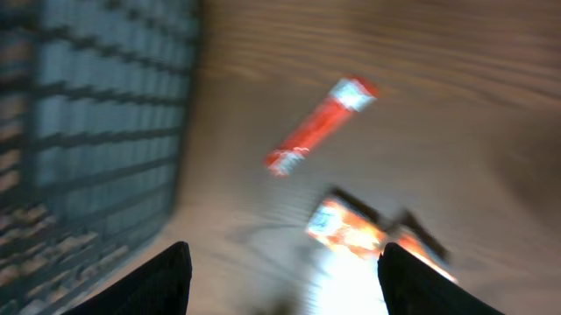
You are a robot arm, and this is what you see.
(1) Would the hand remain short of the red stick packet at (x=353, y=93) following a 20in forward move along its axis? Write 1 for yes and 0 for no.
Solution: 0
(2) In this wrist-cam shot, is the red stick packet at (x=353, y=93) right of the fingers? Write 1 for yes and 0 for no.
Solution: 1
